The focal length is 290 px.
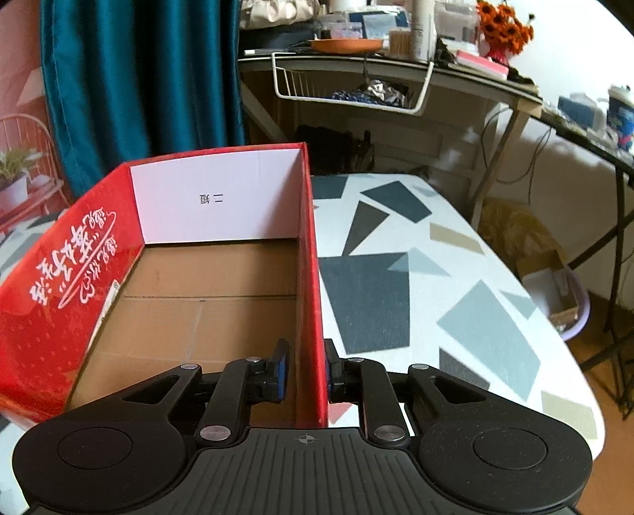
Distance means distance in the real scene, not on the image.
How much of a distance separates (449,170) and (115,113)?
1.072 metres

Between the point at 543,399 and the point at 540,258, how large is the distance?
0.708 meters

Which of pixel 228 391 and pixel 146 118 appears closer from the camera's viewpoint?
pixel 228 391

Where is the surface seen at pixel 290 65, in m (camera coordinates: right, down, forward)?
(-0.030, -0.473, 0.540)

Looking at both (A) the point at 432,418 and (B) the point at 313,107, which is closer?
(A) the point at 432,418

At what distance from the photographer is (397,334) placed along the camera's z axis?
0.870ft

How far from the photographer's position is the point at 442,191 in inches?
41.08

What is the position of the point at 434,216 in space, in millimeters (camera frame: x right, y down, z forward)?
(209, -99, 437)

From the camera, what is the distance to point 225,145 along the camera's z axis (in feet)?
2.102

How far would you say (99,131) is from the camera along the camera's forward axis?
427 millimetres

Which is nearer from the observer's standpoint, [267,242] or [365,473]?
[365,473]

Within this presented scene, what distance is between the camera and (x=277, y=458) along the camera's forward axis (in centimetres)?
5.0

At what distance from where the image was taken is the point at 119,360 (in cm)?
22.7

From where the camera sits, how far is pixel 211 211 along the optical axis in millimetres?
332

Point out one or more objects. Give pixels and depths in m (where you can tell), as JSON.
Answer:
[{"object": "wire basket", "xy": [348, 86]}, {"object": "patterned table", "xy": [397, 278], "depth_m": 0.324}]

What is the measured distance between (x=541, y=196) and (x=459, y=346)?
1028 mm

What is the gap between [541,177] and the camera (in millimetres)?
794

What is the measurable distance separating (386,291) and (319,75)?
1.875ft
